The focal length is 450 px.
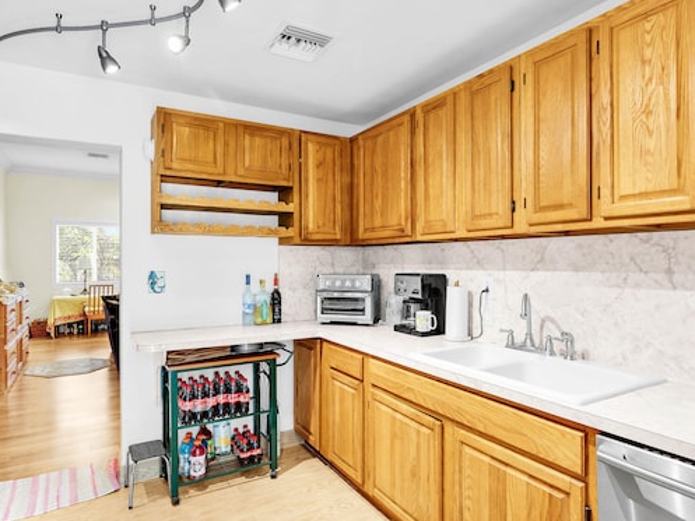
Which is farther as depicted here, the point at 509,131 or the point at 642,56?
the point at 509,131

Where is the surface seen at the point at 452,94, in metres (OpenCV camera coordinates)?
(0.56, -0.89, 2.44)

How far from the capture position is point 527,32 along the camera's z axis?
229cm

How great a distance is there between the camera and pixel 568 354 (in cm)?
206

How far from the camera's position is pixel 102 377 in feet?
16.6

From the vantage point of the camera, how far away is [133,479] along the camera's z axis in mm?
2581

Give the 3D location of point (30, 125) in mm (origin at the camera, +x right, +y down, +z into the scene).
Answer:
(-1814, -776, 2555)

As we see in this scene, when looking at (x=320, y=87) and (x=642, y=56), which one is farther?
(x=320, y=87)

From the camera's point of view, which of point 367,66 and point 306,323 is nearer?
point 367,66

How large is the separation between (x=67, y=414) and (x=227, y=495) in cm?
216

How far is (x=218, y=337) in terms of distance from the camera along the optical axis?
8.78ft

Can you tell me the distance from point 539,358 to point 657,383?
1.65 ft

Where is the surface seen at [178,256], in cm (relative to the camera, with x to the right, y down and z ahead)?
(-113, -3, 301)

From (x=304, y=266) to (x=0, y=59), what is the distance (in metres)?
2.20

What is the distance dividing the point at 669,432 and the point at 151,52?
275 cm

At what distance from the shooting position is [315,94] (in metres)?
3.05

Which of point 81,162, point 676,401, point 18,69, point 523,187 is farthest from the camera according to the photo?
point 81,162

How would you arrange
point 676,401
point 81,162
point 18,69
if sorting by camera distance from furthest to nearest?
point 81,162
point 18,69
point 676,401

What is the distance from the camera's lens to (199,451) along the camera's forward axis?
8.94 feet

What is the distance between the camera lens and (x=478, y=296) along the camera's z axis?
2.63 metres

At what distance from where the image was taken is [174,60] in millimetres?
2526

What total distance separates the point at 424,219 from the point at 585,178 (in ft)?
3.23

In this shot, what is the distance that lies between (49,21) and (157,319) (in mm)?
1722
